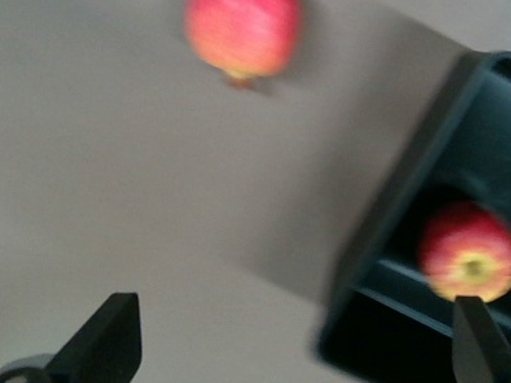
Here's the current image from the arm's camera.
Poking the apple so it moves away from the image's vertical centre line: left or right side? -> Left
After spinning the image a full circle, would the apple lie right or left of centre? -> Right
